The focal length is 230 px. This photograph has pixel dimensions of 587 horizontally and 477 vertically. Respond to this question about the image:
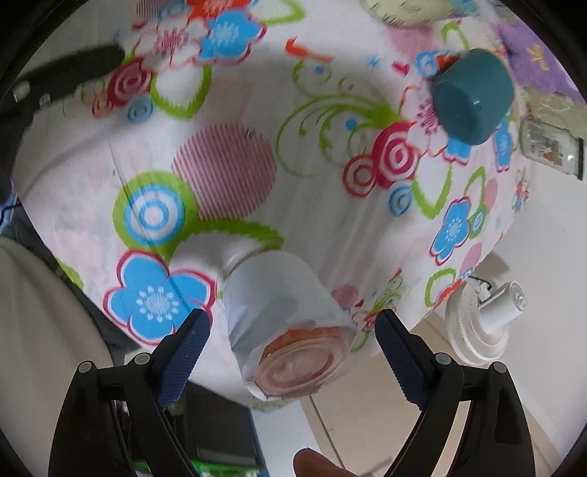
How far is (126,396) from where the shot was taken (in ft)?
0.146

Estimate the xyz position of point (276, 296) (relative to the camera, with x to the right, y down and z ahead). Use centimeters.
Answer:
(-0.8, 2.2, 10.8)

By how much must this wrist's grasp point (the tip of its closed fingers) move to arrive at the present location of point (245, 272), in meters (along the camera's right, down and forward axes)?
(-0.030, -0.023, 0.006)

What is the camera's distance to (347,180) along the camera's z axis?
144 millimetres

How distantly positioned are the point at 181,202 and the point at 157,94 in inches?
2.65

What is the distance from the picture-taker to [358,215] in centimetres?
15.9

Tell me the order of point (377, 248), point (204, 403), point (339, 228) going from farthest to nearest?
point (204, 403) > point (377, 248) > point (339, 228)

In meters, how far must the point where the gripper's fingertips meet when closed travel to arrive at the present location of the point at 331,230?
0.064

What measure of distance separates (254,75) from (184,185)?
7.5 cm

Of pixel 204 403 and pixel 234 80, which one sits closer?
pixel 234 80

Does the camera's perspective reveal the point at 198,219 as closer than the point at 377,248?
Yes

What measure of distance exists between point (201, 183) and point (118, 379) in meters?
0.107

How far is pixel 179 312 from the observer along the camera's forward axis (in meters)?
0.150

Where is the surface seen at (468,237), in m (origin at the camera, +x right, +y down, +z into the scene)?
(0.228, -0.017, 0.227)

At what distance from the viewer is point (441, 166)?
0.537ft

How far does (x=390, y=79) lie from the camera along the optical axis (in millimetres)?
116

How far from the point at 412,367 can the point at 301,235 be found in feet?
0.354

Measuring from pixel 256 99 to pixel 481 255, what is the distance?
14.65 inches

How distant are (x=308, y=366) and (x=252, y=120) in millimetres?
135

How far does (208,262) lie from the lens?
14.1cm

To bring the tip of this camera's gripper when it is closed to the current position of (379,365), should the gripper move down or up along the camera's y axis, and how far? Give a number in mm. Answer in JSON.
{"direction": "down", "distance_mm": 527}

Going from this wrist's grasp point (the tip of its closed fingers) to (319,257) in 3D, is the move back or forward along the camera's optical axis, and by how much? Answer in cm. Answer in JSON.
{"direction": "forward", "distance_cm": 3.6}

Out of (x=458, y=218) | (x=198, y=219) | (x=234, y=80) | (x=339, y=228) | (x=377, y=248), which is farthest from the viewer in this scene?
(x=458, y=218)

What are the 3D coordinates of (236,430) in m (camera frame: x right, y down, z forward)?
(-0.330, 1.067, 0.999)

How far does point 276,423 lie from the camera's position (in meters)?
0.973

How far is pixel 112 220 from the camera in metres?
0.107
